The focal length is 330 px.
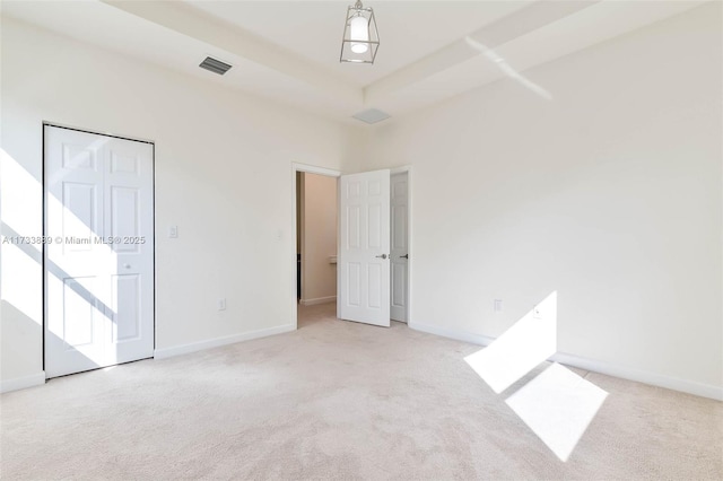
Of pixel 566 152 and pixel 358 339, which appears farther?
pixel 358 339

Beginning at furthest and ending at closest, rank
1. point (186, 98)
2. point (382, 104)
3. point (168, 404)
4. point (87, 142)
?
point (382, 104) → point (186, 98) → point (87, 142) → point (168, 404)

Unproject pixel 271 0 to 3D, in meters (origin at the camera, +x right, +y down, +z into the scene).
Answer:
(-0.71, -1.90, 2.64)

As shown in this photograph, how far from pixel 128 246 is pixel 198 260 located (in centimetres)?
62

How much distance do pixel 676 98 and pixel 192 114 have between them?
13.8 ft

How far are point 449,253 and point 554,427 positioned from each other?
2208mm

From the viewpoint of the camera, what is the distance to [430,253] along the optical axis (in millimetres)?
4188

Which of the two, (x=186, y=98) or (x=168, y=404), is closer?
(x=168, y=404)

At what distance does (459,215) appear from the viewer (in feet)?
12.8

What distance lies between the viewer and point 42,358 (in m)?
2.63

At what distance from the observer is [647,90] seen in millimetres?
2654

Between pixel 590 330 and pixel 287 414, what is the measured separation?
263 centimetres

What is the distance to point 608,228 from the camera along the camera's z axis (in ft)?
9.29

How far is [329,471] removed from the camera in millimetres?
1640

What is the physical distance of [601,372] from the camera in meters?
2.86

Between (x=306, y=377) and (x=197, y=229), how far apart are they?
1.89m

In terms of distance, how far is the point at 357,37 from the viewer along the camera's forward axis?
218 centimetres

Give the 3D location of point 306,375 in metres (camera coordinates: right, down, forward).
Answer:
(-0.46, 1.14, 2.81)

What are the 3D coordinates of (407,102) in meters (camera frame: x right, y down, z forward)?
(0.56, -1.69, 4.07)

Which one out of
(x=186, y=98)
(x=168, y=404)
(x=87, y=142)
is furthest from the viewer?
(x=186, y=98)

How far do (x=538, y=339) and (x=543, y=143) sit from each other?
1898 millimetres

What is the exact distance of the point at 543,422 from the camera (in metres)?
2.07

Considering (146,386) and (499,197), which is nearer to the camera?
(146,386)
